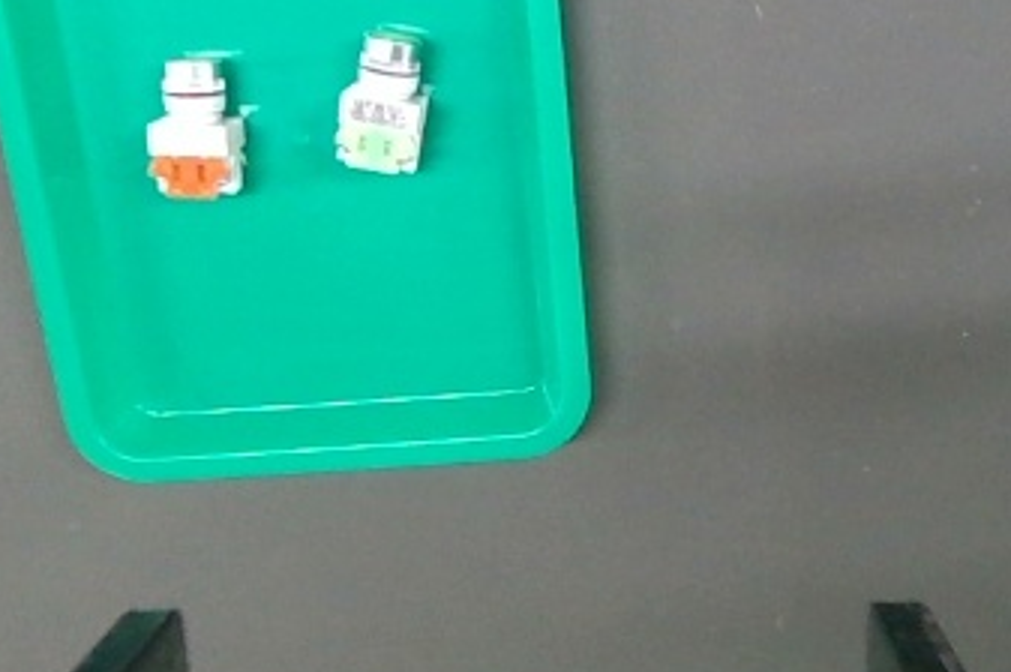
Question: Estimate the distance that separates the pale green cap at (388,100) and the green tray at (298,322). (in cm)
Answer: 13.4 cm

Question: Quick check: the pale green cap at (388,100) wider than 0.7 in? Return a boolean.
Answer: True

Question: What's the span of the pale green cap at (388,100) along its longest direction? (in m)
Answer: 0.063 m

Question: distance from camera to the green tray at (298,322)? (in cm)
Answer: 59.3 cm

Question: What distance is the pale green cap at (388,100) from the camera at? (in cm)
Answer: 53.4 cm

